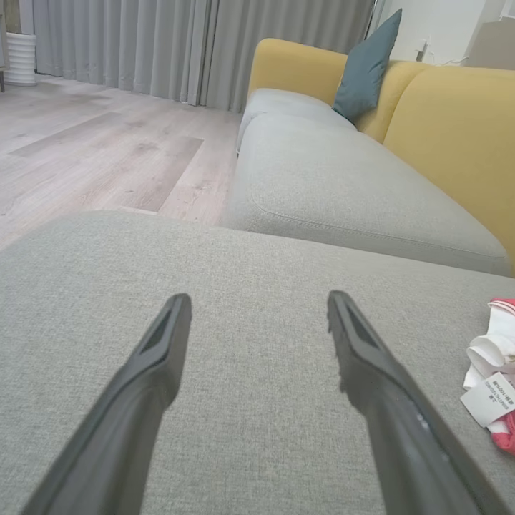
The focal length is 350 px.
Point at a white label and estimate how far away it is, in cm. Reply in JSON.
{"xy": [493, 399], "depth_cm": 23.7}
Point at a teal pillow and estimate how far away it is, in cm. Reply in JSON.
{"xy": [369, 56], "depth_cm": 169.9}
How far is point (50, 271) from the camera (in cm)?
31.3
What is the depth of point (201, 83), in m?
3.346
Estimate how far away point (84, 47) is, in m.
3.175
